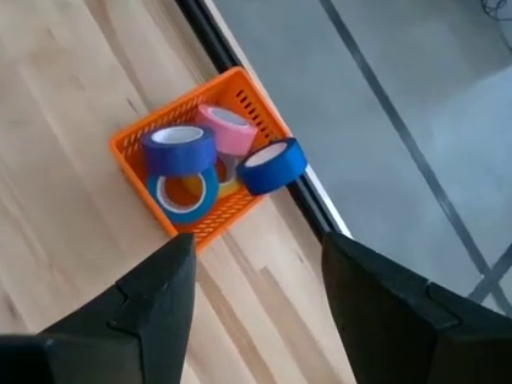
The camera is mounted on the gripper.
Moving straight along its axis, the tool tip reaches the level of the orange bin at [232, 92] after 300 millimetres.
